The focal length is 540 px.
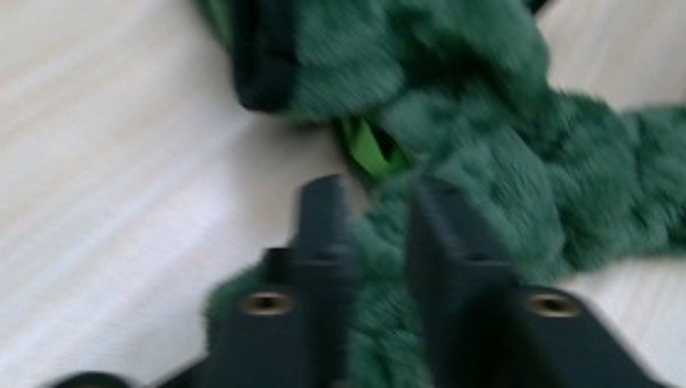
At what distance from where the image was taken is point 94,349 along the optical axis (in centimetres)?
15.7

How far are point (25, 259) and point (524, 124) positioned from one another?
171 millimetres

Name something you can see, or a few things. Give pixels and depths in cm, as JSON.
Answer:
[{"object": "green fuzzy sock", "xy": [461, 126], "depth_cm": 18.4}]

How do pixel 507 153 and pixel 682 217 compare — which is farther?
pixel 682 217

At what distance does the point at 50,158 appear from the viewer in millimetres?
183

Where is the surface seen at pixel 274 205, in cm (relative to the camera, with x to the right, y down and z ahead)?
(-2.5, 0.4, 19.0)

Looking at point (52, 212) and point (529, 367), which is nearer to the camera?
point (529, 367)

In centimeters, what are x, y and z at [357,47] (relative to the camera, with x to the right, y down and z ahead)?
(0.5, -4.7, 17.1)

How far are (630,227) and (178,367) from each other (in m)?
0.162

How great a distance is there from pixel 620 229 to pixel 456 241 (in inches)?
5.26

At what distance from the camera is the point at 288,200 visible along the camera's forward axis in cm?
19.2

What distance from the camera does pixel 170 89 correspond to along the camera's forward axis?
0.206m

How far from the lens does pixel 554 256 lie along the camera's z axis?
7.14 inches

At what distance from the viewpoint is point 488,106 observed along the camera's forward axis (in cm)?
18.5

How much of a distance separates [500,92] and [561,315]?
0.127 m

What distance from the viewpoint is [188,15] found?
227mm

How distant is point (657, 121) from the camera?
0.210 metres

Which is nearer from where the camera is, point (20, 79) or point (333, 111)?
point (333, 111)
